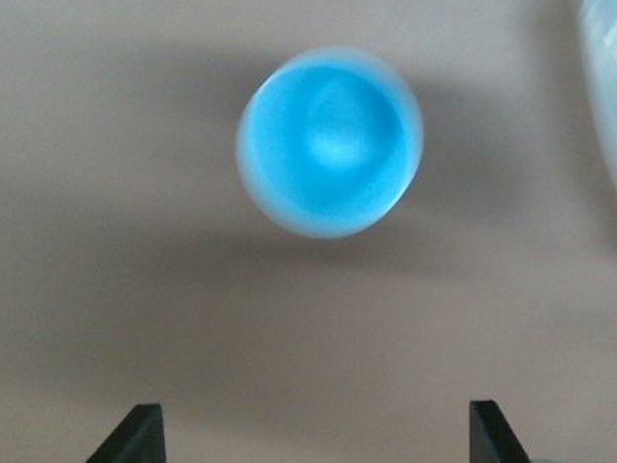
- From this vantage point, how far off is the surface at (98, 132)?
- Looks like 33.8 cm.
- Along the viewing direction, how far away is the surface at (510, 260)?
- The surface at (510, 260) sits about 31.3 cm away.
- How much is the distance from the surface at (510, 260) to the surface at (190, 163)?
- They're about 20.9 cm apart.
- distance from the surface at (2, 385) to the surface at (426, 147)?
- That's roughly 36.1 cm.
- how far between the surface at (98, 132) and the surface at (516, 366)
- Estimated: 30.8 cm.
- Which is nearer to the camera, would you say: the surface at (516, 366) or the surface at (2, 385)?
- It's the surface at (516, 366).
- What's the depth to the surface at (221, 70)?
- Close to 31.3 cm.
